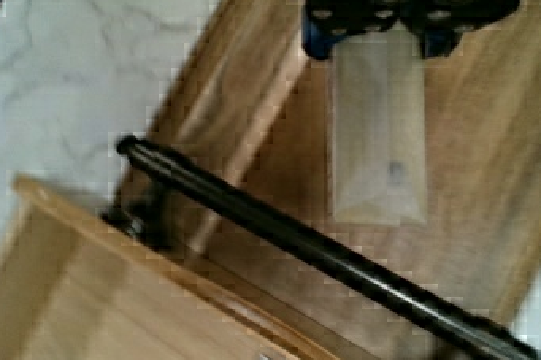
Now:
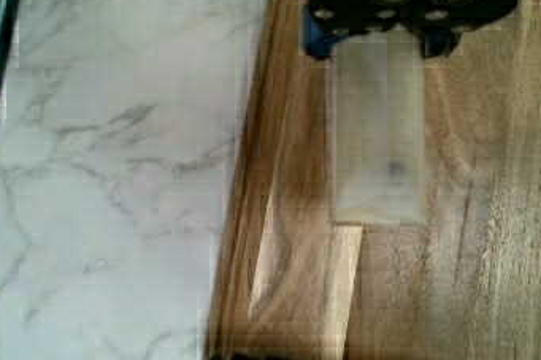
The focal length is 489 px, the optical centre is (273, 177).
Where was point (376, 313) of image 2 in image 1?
[267, 170]
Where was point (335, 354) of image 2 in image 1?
hidden
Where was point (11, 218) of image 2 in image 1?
[24, 22]
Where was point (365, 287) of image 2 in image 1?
[266, 150]
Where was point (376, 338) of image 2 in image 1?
[260, 188]
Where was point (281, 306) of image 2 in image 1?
[199, 145]
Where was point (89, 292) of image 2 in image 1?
[62, 95]
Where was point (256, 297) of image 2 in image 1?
[183, 132]
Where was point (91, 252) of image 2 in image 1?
[74, 66]
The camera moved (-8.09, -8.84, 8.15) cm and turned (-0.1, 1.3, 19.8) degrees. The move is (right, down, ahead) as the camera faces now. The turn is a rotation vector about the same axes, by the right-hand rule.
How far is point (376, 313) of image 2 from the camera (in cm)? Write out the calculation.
Same point in image 1: (267, 170)
Lens distortion: small
Corrected for the turn = (267, 170) rotated by (0.1, -1.3, -19.8) degrees = (254, 174)
Disparity in y = 174 - 313 = -139 px
Pixels from centre = 174 - 177 = -3 px
Depth = (focal length · move down - pixels from centre · move ahead) / disparity = (489 · (-8.84) - (-3) · 8.15) / (-139) = (-4322.76 - (-24.45)) / (-139) = -4298.31 / (-139) = 30.9 cm
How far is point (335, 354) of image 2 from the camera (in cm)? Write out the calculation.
Same point in image 1: hidden, so can't triangulate
Estimated depth ≈ 31.2 cm
